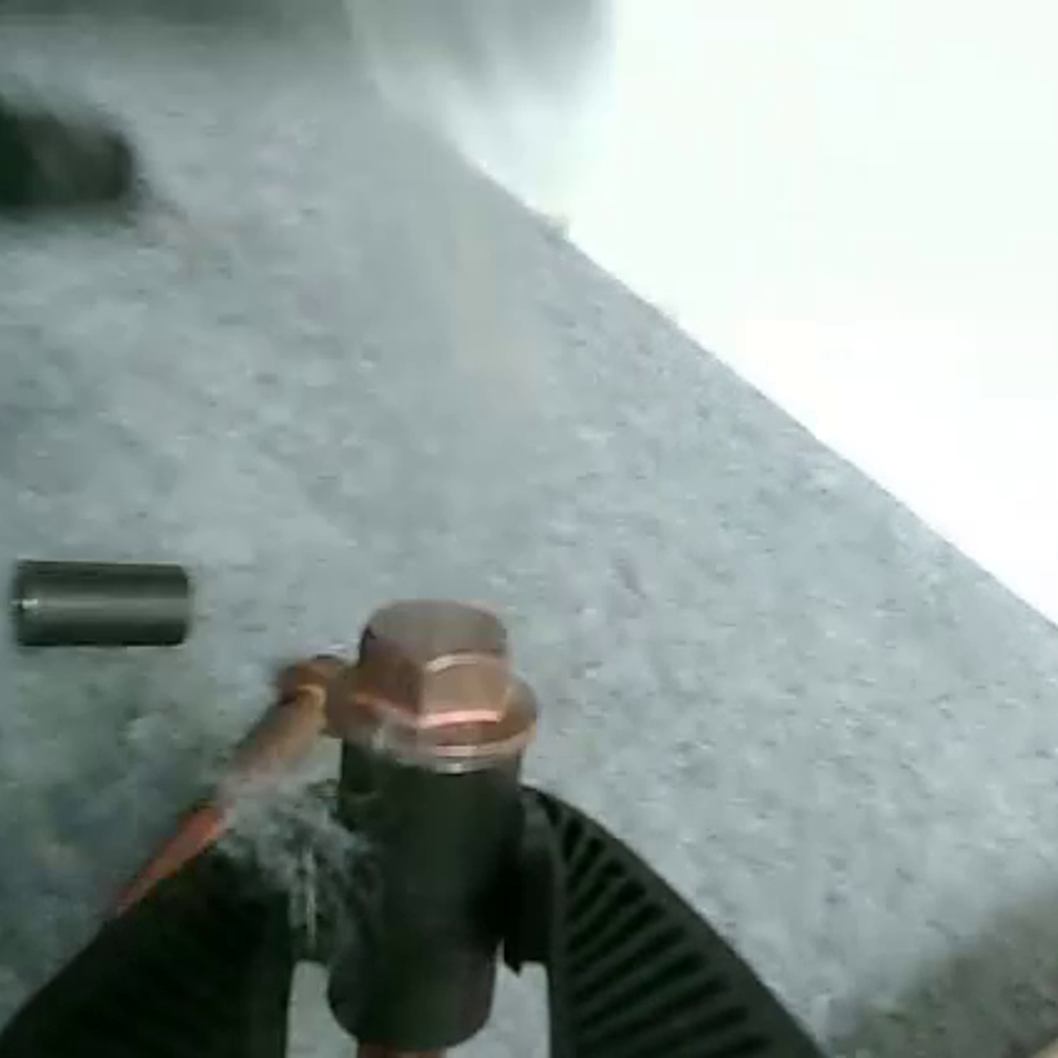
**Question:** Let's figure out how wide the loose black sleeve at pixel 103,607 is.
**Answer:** About 0.017 meters.

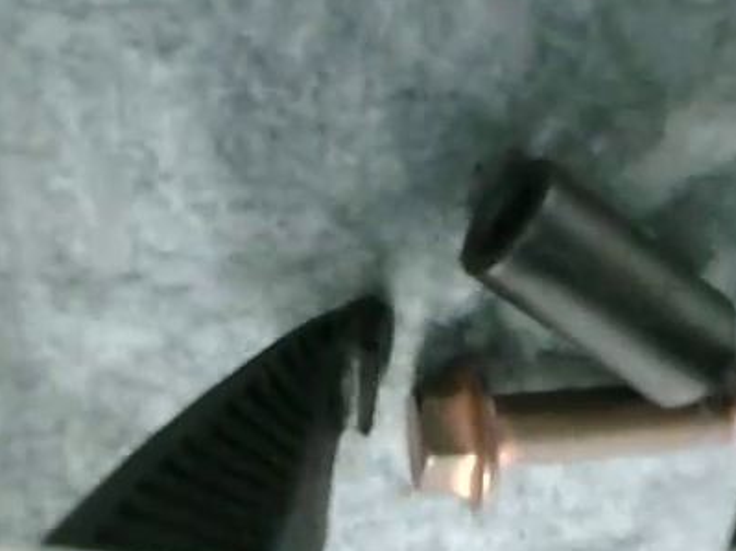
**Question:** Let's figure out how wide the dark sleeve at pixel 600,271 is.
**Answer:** About 0.016 meters.

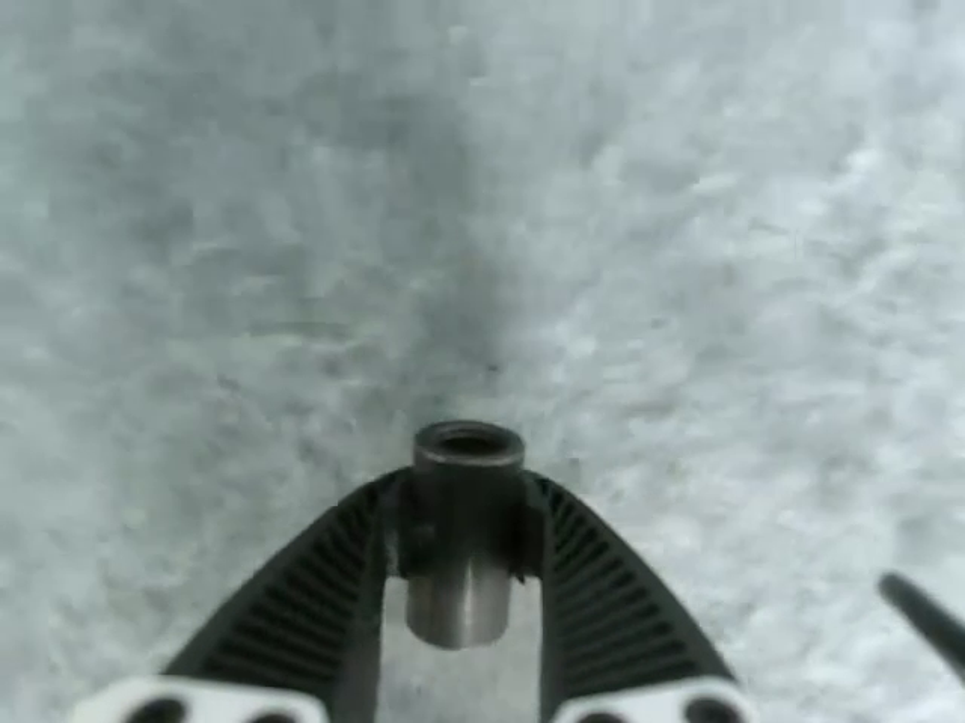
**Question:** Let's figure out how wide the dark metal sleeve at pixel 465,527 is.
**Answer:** About 0.016 meters.

